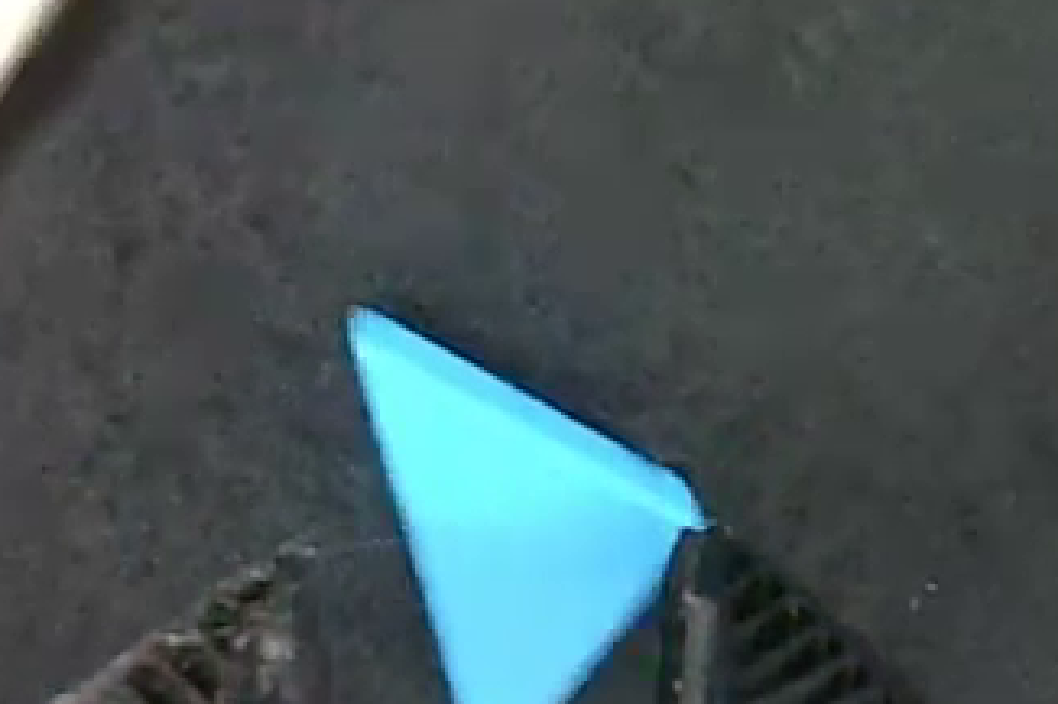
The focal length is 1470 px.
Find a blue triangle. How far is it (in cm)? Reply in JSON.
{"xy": [540, 527], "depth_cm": 13.3}
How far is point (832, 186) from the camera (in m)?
0.132
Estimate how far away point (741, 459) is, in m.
0.141
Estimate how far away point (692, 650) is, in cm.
12.1
